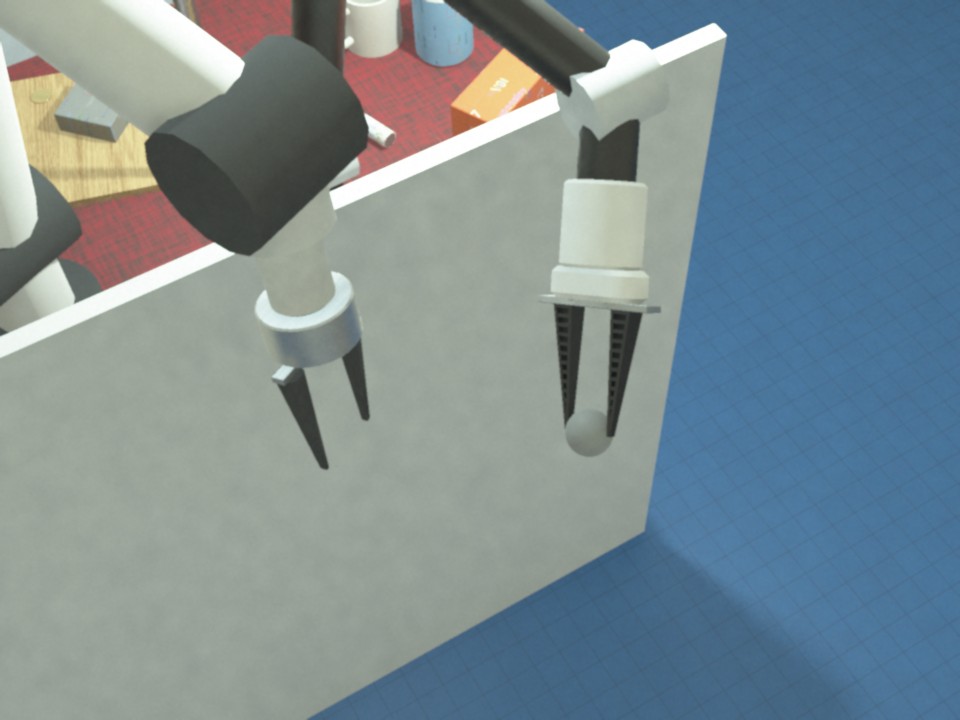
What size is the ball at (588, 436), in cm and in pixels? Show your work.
Actual span ≈ 3.8 cm
Edge pixels: (581, 410), (594, 455)
Apparent span = √((594 - 581)² + (455 - 410)²) = 47 px
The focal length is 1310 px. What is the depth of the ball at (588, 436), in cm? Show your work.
Distance from the camera = focal length × actual span / apparent span = 1310 × 3.8 / 47 = 105.9 cm
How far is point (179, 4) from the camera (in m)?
1.349
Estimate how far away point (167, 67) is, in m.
0.897
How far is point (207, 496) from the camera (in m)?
1.375
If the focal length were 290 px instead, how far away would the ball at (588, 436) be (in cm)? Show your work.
Distance from the camera = focal length × actual span / apparent span = 290 × 3.8 / 47 = 23.4 cm
